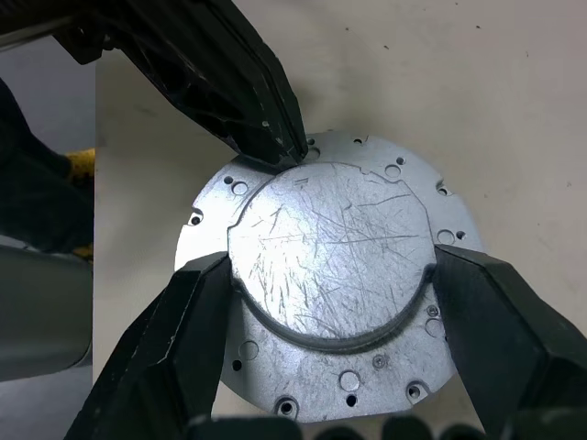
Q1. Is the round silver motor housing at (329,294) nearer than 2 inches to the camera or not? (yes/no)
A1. no

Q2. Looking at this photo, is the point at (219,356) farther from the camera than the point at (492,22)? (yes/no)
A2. no

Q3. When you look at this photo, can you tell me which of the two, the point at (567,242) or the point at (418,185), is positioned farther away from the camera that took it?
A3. the point at (567,242)

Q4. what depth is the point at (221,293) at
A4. 3.5 inches

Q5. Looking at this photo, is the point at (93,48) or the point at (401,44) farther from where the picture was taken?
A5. the point at (401,44)

